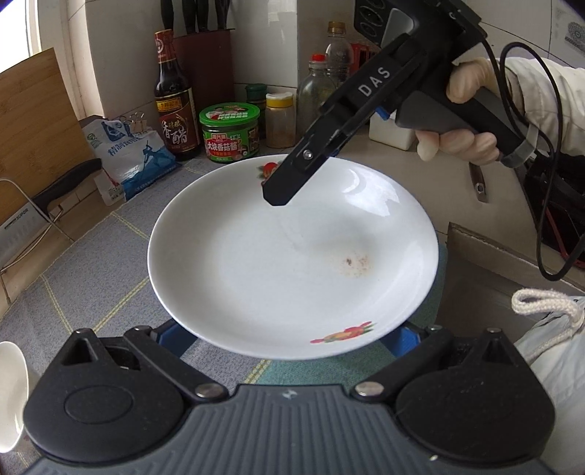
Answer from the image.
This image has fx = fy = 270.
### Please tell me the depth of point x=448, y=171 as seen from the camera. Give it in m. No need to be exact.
0.43 meters.

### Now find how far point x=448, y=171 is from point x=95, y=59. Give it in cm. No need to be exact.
67 centimeters.

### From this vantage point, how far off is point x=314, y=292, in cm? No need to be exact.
16 centimeters.

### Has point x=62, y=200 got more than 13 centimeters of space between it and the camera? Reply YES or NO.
YES.

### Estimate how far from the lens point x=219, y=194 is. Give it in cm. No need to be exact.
20 centimeters.

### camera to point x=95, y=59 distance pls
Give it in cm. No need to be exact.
29 centimeters.

